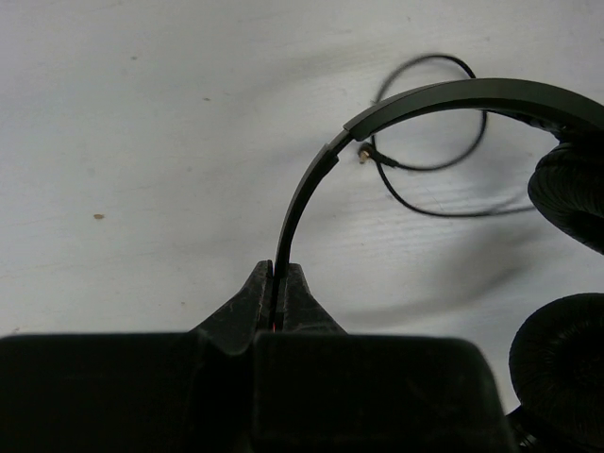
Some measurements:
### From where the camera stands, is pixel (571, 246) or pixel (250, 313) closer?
pixel (250, 313)

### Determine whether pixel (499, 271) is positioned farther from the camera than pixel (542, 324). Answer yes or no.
yes

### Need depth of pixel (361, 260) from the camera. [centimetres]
23.6

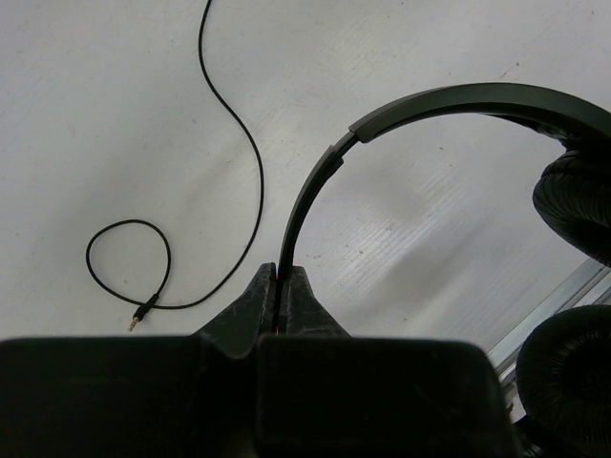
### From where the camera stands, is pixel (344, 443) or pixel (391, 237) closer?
pixel (344, 443)

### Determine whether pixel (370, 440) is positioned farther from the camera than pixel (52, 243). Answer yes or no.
no

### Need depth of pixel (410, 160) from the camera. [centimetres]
28.5

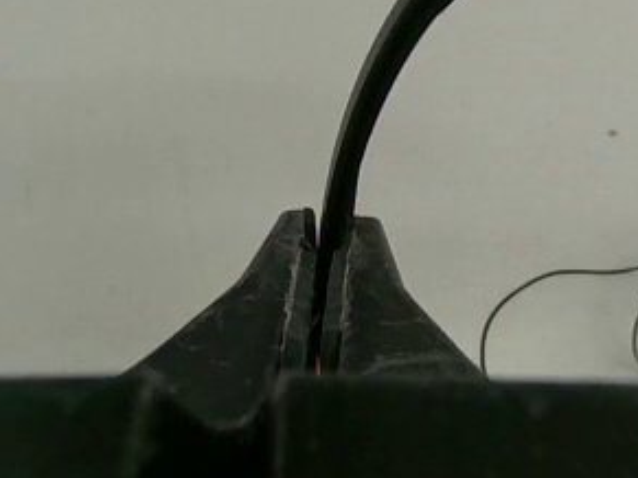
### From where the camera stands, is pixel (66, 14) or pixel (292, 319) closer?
pixel (292, 319)

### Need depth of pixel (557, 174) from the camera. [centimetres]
67.1

